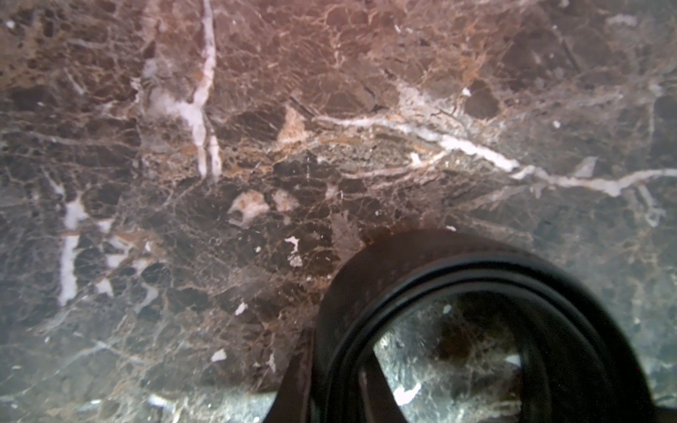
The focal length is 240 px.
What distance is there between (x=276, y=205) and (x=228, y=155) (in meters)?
0.026

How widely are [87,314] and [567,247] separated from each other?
201mm

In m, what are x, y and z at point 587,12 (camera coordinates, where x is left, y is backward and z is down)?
(-0.113, -0.105, -0.080)

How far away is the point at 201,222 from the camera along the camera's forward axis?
3.65 inches

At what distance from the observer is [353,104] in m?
0.097

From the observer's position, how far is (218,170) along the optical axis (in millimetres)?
93

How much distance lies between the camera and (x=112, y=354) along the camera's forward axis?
0.091 metres

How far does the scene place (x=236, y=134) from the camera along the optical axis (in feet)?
0.305

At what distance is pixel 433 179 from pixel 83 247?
0.456 ft

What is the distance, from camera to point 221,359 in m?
0.095

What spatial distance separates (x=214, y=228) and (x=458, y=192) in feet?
0.334

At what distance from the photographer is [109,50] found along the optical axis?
88 millimetres

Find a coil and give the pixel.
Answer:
(476, 271)

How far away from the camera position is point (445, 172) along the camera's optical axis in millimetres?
101

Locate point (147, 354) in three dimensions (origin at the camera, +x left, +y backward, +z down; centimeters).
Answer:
(7.2, -9.2, 5.4)
